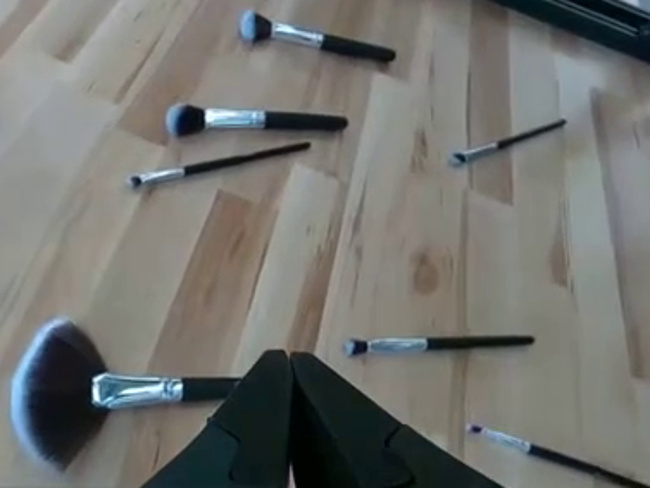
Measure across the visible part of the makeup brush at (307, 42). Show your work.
Actual size ≈ 12.3 cm
Opposite edges: (239, 23), (370, 60)
Size in the image = √((370 − 239)² + (60 − 23)²) = 136 px
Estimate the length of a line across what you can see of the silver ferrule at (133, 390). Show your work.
Actual size ≈ 4.6 cm
Opposite edges: (92, 390), (181, 390)
Size in the image = 181 − 92 = 89 px
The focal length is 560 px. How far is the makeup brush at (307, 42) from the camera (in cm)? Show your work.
Distance = focal length × actual size / size in the image = 560 × 12.3 / 136 = 50.6 cm
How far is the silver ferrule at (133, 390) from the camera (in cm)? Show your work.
Distance = focal length × actual size / size in the image = 560 × 4.6 / 89 = 28.9 cm
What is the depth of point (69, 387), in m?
0.28
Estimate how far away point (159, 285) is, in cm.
33.6
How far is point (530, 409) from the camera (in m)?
0.35
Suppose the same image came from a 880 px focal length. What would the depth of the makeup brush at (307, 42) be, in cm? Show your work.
Distance = focal length × actual size / size in the image = 880 × 12.3 / 136 = 79.6 cm
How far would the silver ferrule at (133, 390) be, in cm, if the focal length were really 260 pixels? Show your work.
Distance = focal length × actual size / size in the image = 260 × 4.6 / 89 = 13.4 cm
